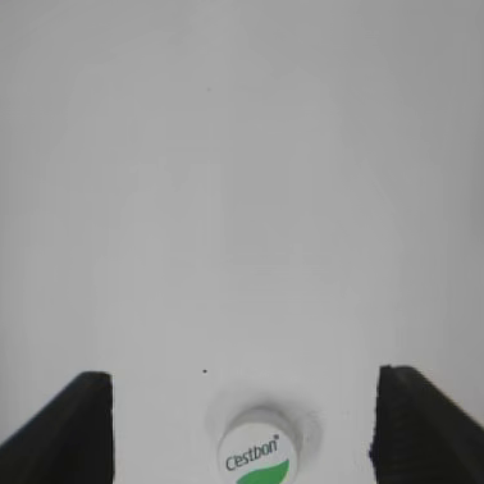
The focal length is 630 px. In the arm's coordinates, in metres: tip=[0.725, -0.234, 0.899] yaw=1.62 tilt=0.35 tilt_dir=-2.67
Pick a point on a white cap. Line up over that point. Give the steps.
White cap: at (258, 453)
Going straight down, the gripper lands at: (285, 322)
Gap right in the image: about -0.010 m
Gap up in the image: about -0.051 m
Image right, in the arm's axes = (cos(yaw), sin(yaw)) = (cos(1.62), sin(1.62)) = (-0.049, 0.999)
Image up, in the arm's axes = (-sin(yaw), cos(yaw)) = (-0.999, -0.049)
Move = gap right * image right + gap up * image up = -0.010 * (-0.049, 0.999) + (-0.051) * (-0.999, -0.049) = (0.051, -0.007) m
Target = tip + move = (0.725, -0.234) + (0.051, -0.007) = (0.776, -0.241) m
Length of the move = sqrt(0.051^2 + (-0.007)^2) = 0.051 m
Already lined up (within 0.02 m)? 0.051 >= 0.02, so no
